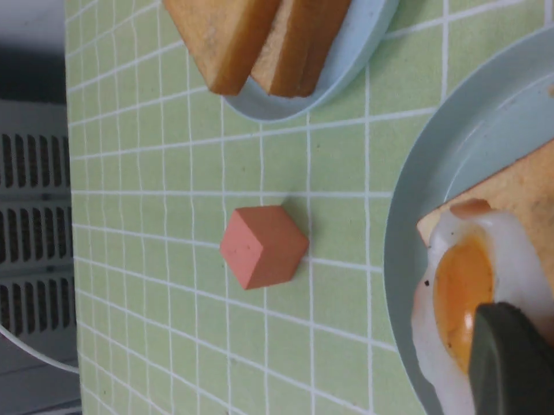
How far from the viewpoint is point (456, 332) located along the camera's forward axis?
0.146 m

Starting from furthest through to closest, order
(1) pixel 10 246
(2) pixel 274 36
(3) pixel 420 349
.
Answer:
(1) pixel 10 246 > (2) pixel 274 36 > (3) pixel 420 349

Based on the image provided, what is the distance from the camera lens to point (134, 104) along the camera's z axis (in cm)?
50.9

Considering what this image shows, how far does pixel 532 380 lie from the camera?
8.1 cm

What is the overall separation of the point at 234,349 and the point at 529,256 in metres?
0.305

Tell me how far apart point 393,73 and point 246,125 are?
13.2 centimetres

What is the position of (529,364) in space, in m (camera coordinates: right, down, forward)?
(0.042, 0.026, 0.085)

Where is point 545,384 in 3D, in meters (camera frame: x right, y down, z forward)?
(0.043, 0.029, 0.081)

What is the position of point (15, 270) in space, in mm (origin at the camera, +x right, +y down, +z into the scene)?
(-397, 97, 836)

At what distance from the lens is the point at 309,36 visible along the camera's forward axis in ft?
0.918

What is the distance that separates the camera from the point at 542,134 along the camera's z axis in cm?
19.9

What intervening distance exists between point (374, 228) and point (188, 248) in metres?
0.208

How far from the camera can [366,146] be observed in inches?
10.89

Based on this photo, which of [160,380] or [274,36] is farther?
[160,380]

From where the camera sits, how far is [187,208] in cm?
43.9

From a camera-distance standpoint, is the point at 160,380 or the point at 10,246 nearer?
the point at 160,380

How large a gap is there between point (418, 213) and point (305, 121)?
105mm

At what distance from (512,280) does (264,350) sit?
267 millimetres

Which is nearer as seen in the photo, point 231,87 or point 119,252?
point 231,87

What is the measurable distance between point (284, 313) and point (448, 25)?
19.9cm

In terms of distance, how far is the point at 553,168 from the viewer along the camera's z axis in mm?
179

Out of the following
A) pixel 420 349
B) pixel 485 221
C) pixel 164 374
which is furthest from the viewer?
pixel 164 374

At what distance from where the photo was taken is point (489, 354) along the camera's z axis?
0.302ft
